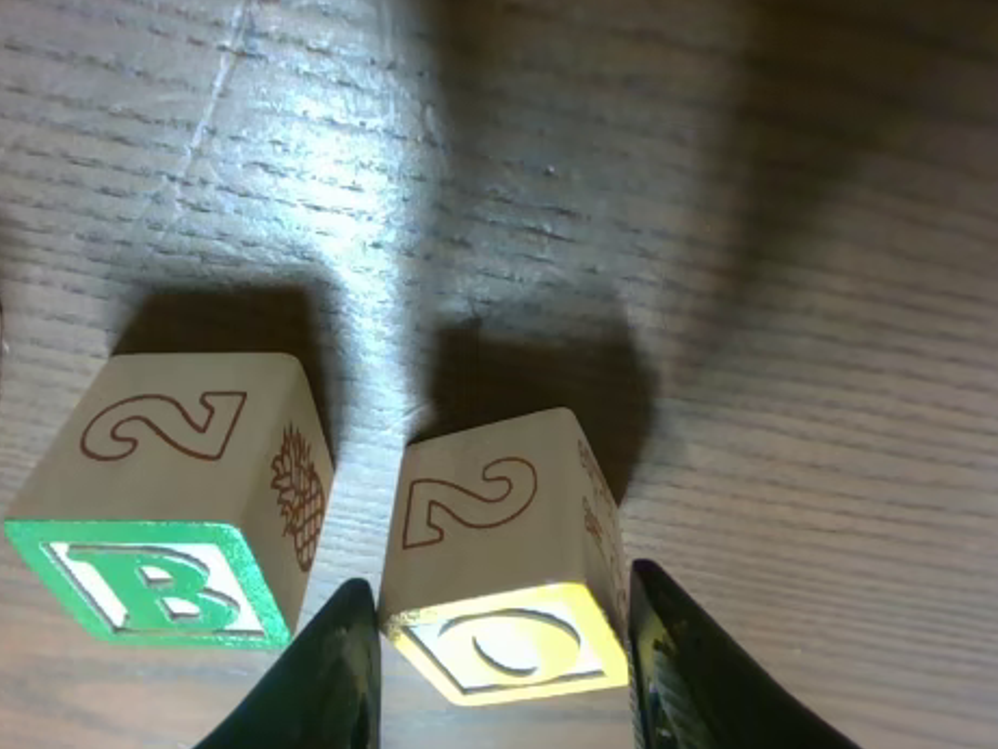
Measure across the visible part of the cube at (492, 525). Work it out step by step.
Physical span ~ 3.9 cm
Edge pixels: (480, 427), (514, 700)
Span in the image = sqrt((514 - 480)**2 + (700 - 427)**2) = 275 px
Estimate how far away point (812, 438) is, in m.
0.109
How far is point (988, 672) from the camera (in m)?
0.156
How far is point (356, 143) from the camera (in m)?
0.080
